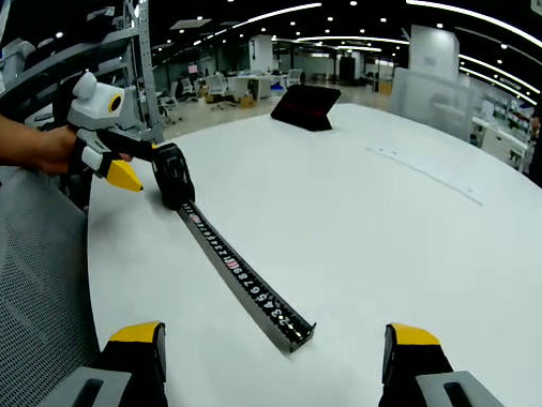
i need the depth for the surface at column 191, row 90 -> 4.340 meters
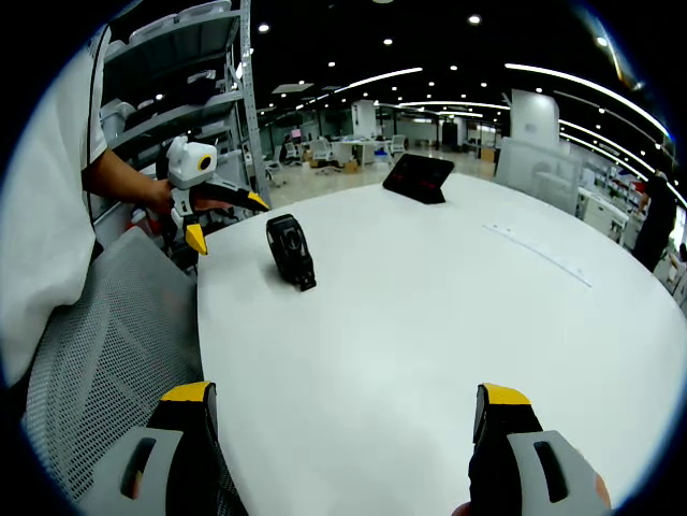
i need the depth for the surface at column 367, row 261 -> 0.355 meters
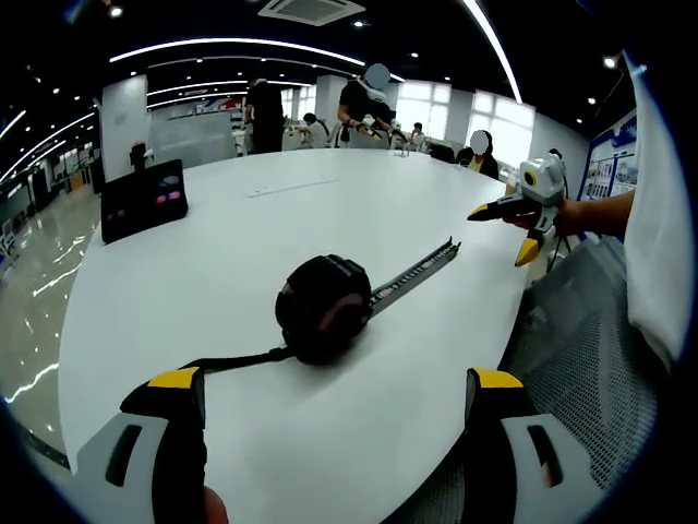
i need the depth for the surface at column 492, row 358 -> 0.209 meters
